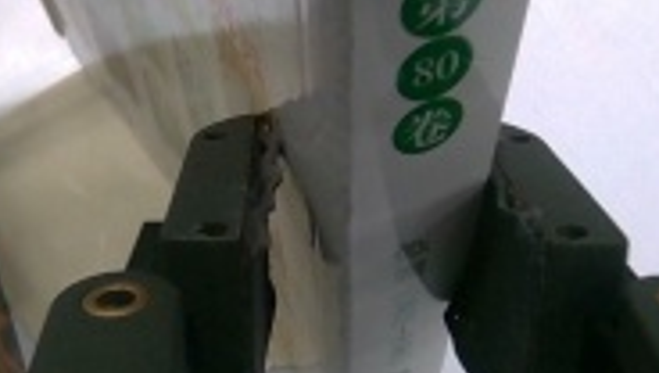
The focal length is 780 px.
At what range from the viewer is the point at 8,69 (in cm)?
28.2

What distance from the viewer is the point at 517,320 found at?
0.09m

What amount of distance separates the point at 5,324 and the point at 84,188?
0.05m

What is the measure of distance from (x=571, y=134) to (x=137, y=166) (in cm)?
14.1

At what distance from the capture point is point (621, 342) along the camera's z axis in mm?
73

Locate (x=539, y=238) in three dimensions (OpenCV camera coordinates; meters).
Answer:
(0.021, 0.005, 0.079)

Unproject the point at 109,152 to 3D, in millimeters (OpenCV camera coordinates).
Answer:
(-74, -11, 258)

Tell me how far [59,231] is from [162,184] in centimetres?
3.5

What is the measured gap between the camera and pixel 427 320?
0.11 m

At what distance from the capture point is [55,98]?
0.27m

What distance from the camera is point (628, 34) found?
0.28 metres

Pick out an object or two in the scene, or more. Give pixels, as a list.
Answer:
- white-spined book (431,34)

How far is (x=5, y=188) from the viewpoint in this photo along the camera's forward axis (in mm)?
251

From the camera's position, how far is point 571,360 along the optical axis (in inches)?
3.23

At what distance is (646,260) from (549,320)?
0.16m
